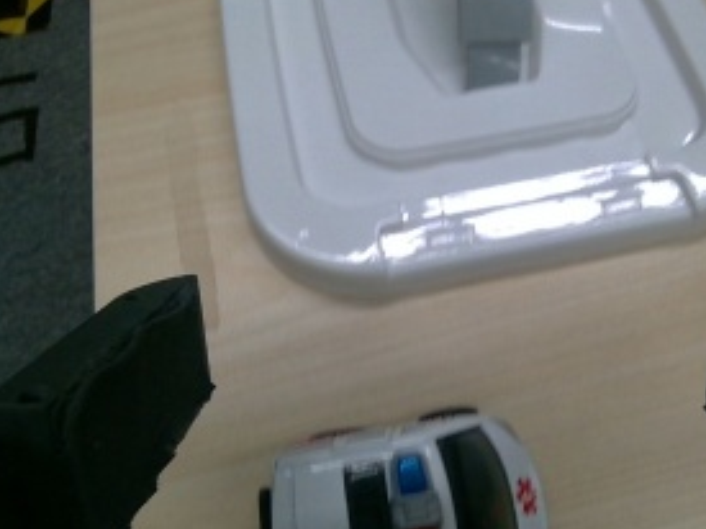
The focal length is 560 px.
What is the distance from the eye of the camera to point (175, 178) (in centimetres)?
19.4

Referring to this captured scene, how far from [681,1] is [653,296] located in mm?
114

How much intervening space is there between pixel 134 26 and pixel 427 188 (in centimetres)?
13.9

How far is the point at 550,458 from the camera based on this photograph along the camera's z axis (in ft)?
0.465

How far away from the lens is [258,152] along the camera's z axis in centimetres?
18.0

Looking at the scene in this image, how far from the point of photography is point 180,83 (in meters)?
0.212

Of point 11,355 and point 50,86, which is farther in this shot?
point 50,86

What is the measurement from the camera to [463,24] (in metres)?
0.173

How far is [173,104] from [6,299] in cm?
84.5

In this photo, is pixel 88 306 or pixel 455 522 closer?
pixel 455 522

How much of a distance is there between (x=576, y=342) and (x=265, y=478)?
0.093 meters

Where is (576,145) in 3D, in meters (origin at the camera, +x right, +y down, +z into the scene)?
(0.072, -0.038, 0.172)

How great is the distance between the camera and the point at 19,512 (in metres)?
0.062

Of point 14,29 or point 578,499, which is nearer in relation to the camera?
point 578,499

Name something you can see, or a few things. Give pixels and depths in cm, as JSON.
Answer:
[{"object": "white lid", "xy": [481, 119], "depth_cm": 17.6}, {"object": "toy car", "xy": [401, 502], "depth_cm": 10.2}]

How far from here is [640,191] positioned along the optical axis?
161mm

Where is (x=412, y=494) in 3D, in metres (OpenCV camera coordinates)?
(0.011, 0.043, 0.102)

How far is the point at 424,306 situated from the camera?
16.4 centimetres
